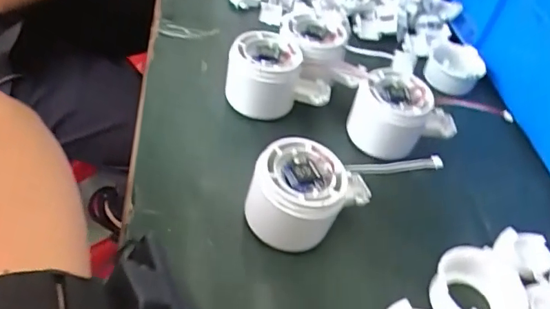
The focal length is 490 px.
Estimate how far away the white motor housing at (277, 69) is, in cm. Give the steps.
Endpoints: (224, 86), (330, 87)
Physical span ≈ 8.7 cm
Span in pixels = √((330 - 224)² + (87 - 86)²) = 106 px
Distance = focal length · physical span / span in pixels = 490 · 8.7 / 106 = 40.2 cm
